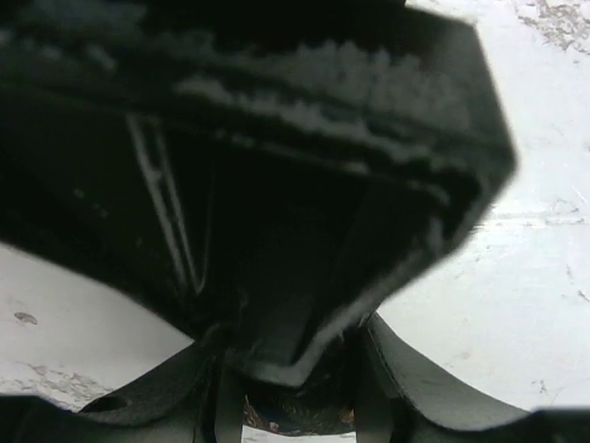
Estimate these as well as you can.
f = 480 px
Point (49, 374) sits 168 mm from the camera.
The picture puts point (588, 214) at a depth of 153 mm.
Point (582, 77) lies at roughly 141 mm from the camera.
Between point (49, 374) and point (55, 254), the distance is 127 mm.
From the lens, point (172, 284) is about 72 mm away.
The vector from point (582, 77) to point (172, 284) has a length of 134 mm.
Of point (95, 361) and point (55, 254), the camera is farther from point (95, 361).
